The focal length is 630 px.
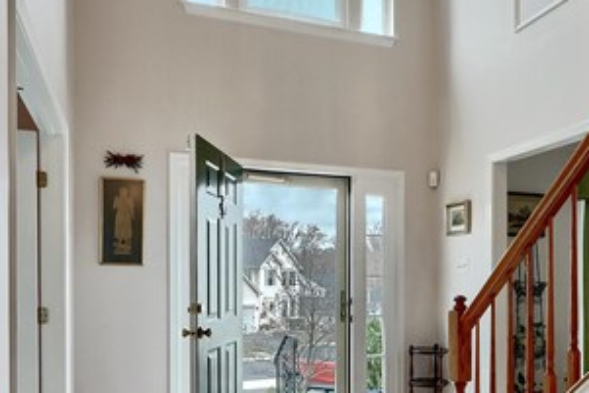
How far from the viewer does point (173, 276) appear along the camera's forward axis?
13.7 ft

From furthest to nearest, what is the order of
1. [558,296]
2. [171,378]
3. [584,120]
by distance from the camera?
1. [558,296]
2. [171,378]
3. [584,120]

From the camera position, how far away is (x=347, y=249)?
187 inches

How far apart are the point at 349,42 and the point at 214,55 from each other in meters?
1.02

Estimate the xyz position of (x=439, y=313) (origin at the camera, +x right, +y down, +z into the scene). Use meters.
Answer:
(1.13, 0.91, 4.73)

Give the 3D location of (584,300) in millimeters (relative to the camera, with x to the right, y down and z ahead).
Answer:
(2557, 909, 5243)

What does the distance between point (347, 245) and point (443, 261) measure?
2.45ft

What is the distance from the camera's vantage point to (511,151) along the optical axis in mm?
3976

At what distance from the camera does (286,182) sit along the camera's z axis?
15.5 feet

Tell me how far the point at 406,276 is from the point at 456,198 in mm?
708

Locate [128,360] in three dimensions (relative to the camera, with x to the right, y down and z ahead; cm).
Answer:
(-104, 105, 403)

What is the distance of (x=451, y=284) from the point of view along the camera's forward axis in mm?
4588

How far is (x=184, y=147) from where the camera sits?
14.3 feet

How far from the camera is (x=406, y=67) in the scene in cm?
492

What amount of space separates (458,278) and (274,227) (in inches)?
55.4

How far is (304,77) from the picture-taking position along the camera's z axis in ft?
15.4

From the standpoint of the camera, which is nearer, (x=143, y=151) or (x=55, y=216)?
(x=55, y=216)

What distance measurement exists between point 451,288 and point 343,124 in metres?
1.47

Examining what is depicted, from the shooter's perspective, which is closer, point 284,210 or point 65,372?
point 65,372

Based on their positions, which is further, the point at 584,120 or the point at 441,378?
the point at 441,378

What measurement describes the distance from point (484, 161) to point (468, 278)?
2.74ft

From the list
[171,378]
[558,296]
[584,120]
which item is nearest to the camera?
[584,120]

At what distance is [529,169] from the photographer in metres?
5.24
